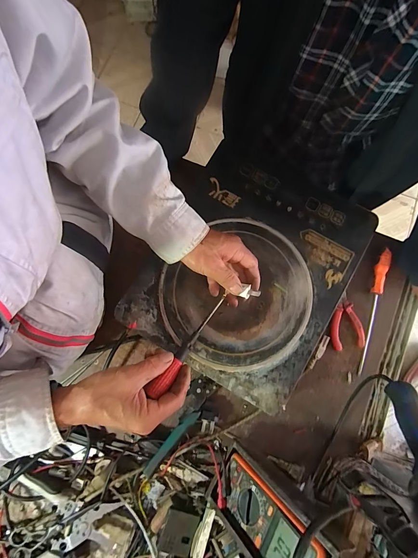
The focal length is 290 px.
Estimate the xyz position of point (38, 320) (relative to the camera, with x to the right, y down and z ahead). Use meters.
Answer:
(-0.213, 0.051, 0.368)

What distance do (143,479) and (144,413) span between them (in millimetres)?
285

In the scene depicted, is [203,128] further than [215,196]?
Yes

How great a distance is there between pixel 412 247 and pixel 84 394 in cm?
58.6

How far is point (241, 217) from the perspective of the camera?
51.4cm

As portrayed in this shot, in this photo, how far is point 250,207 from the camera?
1.717ft

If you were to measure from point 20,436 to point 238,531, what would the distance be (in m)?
0.34

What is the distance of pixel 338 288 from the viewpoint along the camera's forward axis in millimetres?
494

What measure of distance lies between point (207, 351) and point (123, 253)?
254 mm

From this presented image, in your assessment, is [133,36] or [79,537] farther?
[133,36]

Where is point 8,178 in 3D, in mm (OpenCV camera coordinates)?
(-156, -78, 229)

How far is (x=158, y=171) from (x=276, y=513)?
47.8 centimetres

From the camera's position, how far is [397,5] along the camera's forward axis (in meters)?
0.30

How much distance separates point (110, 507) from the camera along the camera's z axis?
18.30 inches

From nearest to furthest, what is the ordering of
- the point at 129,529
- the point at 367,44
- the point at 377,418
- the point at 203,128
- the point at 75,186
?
the point at 367,44, the point at 75,186, the point at 129,529, the point at 377,418, the point at 203,128

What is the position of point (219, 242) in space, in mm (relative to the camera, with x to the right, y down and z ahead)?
(14, -48, 385)

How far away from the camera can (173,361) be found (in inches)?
14.29

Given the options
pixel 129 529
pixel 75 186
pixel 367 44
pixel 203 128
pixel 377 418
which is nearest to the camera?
pixel 367 44

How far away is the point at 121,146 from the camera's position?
0.33m

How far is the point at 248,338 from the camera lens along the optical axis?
47.7 centimetres

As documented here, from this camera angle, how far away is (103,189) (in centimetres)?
36.5

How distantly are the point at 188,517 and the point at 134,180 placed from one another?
1.728 ft

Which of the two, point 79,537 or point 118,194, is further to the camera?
point 79,537
